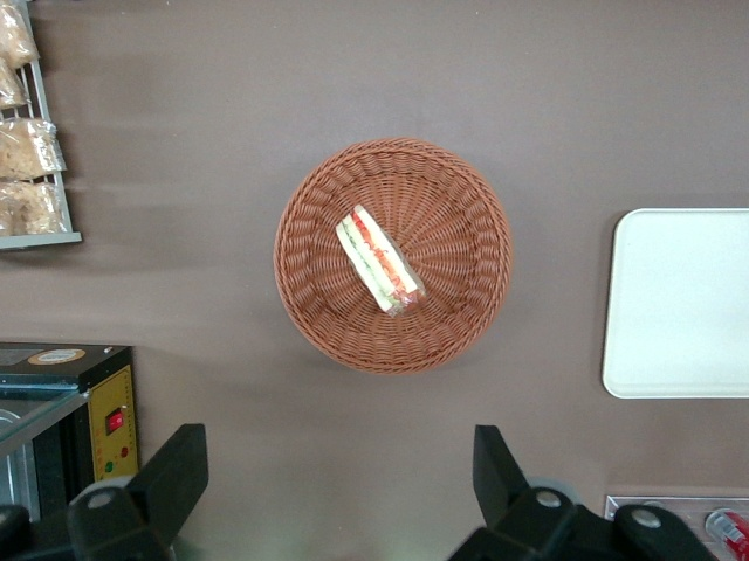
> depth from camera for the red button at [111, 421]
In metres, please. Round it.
0.59 metres
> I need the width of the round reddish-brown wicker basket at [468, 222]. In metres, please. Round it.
0.29 metres
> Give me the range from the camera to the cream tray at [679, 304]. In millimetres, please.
622 millimetres
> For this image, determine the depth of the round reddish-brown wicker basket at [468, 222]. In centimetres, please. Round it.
59 centimetres
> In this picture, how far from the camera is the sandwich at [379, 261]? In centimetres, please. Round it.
52 centimetres
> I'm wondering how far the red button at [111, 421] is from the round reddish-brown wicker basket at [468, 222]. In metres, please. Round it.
0.53 metres
